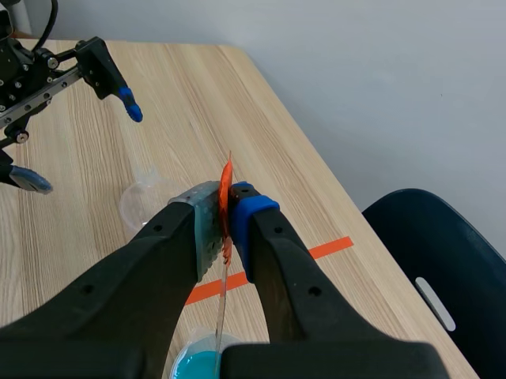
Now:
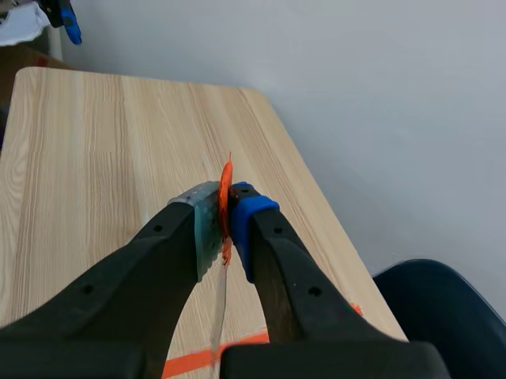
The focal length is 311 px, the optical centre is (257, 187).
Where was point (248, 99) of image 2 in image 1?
[227, 55]
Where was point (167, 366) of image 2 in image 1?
hidden
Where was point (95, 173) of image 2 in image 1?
[83, 137]
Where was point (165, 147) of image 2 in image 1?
[149, 107]
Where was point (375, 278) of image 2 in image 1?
[364, 211]
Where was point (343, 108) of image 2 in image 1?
[323, 56]
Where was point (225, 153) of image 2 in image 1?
[210, 109]
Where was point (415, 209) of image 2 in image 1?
[401, 153]
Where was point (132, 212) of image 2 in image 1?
[125, 170]
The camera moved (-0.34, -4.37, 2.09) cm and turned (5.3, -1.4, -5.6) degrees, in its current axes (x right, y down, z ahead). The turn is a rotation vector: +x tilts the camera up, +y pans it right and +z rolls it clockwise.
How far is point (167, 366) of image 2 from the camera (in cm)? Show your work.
Match in image 1: hidden, so can't triangulate
Depth by eye ≈ 39.0 cm
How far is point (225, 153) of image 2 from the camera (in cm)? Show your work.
Match in image 1: (210, 109)
Lens distortion: small
Corrected for the turn = (210, 109) rotated by (-5.3, 1.4, 5.6) degrees = (225, 135)
Disparity in y = 135 - 153 = -18 px
Pixels from centre = 135 - 187 = -52 px
Depth = (focal length · move down - pixels from centre · move ahead) / disparity = (311 · (-4.37) - (-52) · 2.09) / (-18) = (-1359.07 - (-108.68)) / (-18) = -1250.39 / (-18) = 69.5 cm
